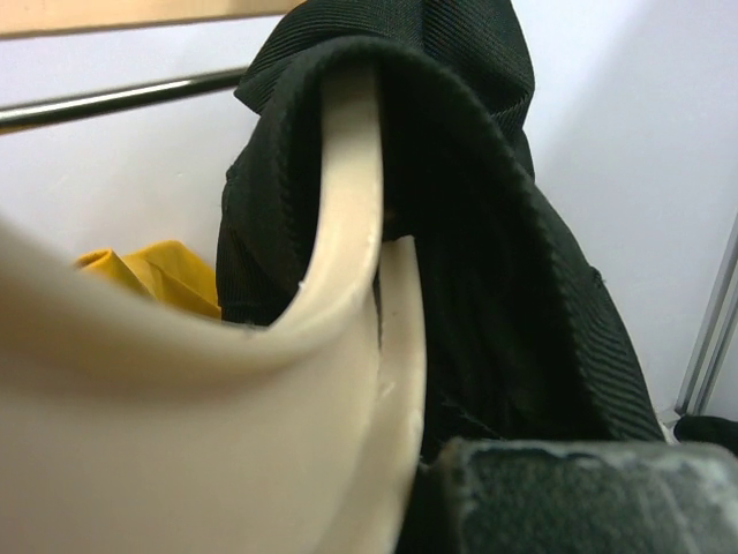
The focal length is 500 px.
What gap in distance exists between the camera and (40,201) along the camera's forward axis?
1.295 feet

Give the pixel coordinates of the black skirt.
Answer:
(488, 219)

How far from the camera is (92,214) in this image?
0.41m

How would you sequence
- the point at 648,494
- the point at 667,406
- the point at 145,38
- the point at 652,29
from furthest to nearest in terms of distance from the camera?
the point at 667,406 > the point at 652,29 > the point at 145,38 > the point at 648,494

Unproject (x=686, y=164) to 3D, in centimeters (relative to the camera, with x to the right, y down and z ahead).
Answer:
(36.6, -12.9, 55.8)

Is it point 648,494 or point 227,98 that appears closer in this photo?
point 648,494

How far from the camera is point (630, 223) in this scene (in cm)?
57.4

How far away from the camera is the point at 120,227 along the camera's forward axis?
419 mm

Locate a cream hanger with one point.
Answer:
[355, 208]

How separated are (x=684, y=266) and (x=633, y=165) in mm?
186

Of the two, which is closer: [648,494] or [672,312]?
[648,494]

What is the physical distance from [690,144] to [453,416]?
0.60 meters

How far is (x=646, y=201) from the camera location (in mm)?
567

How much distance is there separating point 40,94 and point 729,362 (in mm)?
866

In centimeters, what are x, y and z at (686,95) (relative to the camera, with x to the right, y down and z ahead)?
(33.9, -19.4, 51.7)

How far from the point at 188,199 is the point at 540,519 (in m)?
0.43

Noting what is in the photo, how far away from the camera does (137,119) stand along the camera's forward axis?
0.39 meters

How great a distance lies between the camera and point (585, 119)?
497mm

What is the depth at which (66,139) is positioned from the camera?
0.38m
